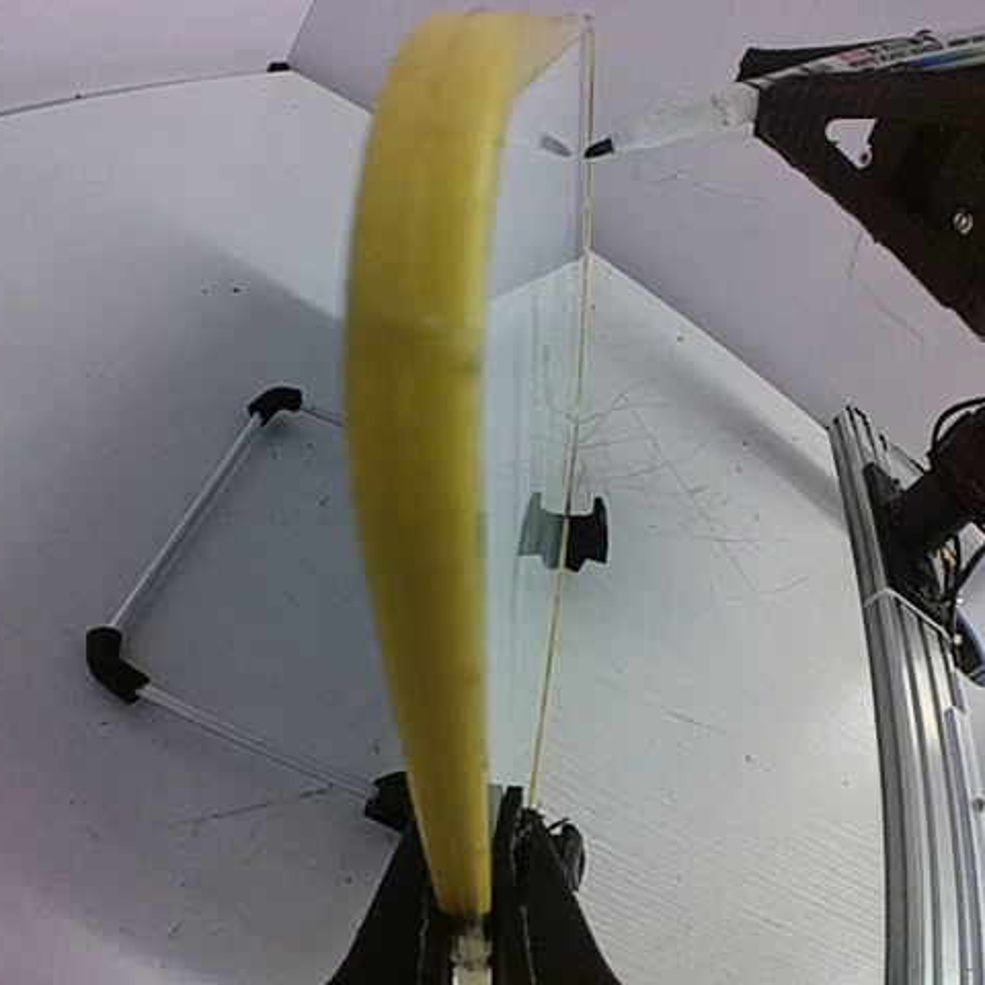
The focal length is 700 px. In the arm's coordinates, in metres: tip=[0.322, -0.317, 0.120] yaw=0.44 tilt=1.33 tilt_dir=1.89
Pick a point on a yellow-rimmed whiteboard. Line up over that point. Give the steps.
Yellow-rimmed whiteboard: at (466, 312)
Where the gripper would land: (292, 947)
Offset right in the picture ≈ -0.038 m (as if seen from straight overhead; perspective puts the point's pixel right of the landing spot)
Offset up in the picture ≈ -0.006 m (as if seen from straight overhead; perspective puts the point's pixel above the landing spot)
Picture right, in the arm's axes = (cos(yaw), sin(yaw)) = (cos(0.44), sin(0.44)) = (0.905, 0.426)
Picture up, in the arm's axes = (-sin(yaw), cos(yaw)) = (-0.426, 0.905)
Move = offset right × picture right + offset up × picture up = -0.038 × (0.905, 0.426) + (-0.006) × (-0.426, 0.905) = (-0.032, -0.022) m
Goal = tip + move = (0.322, -0.317) + (-0.032, -0.022) = (0.290, -0.339) m
Length of the move = √((-0.032)² + (-0.022)²) = 0.039 m
Already lined up (within 0.02 m)? 0.039 ≥ 0.02, so no
